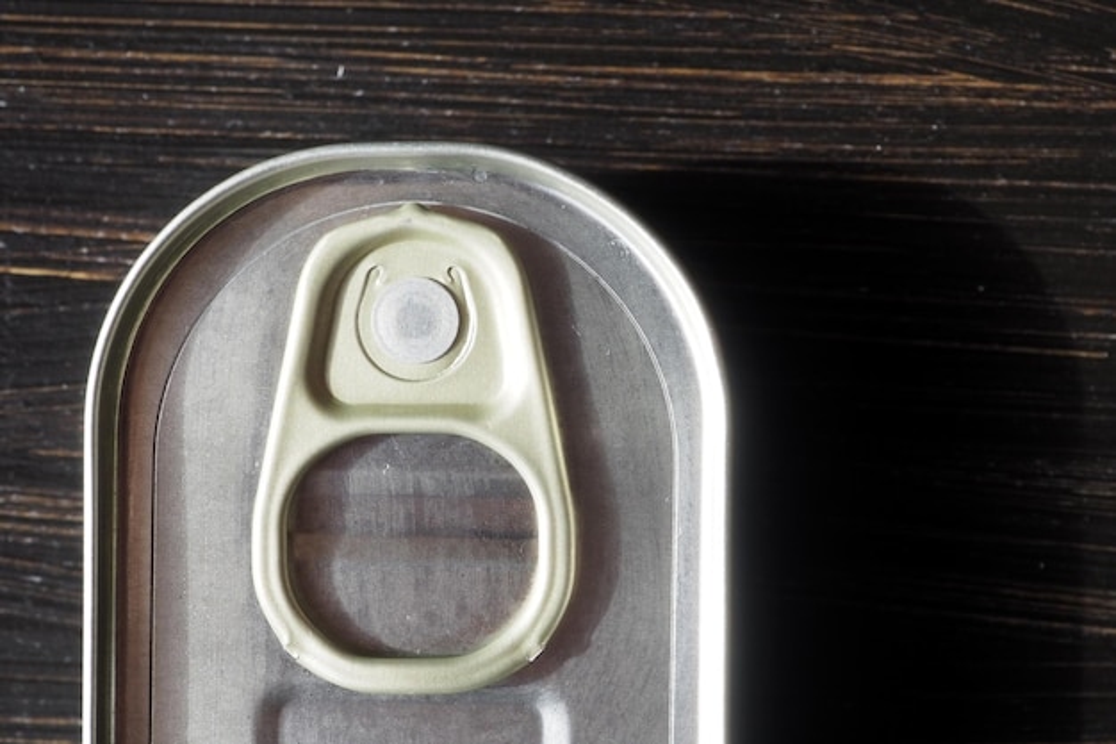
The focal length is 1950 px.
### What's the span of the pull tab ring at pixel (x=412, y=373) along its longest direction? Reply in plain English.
At full length, the pull tab ring at pixel (x=412, y=373) measures close to 40 millimetres.

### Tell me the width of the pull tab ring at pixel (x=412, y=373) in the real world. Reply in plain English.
From the image, the width of the pull tab ring at pixel (x=412, y=373) is estimated at 23 millimetres.

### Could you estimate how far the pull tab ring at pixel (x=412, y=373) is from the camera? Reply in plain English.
The distance from the camera to the pull tab ring at pixel (x=412, y=373) is 161 millimetres.

